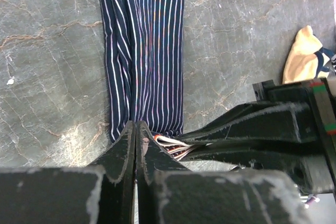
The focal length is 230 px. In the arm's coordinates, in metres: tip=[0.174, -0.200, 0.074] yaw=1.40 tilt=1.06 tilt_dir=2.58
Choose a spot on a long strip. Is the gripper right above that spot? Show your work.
Long strip: at (146, 49)
Going straight down, the gripper lands at: (95, 122)
Offset right in the picture ≈ 0.052 m
Offset up in the picture ≈ 0.071 m
Picture right, in the arm's axes = (cos(yaw), sin(yaw)) = (cos(1.40), sin(1.40)) = (0.170, 0.985)
Picture up, in the arm's axes = (-sin(yaw), cos(yaw)) = (-0.985, 0.170)
Move = offset right · picture right + offset up · picture up = 0.052 · (0.170, 0.985) + 0.071 · (-0.985, 0.170) = (-0.061, 0.063) m
Target = tip + move = (0.174, -0.200) + (-0.061, 0.063) = (0.113, -0.137) m
Distance to move = √((-0.061)² + 0.063²) = 0.088 m
Lined up (within 0.02 m)? 0.088 ≥ 0.02, so no
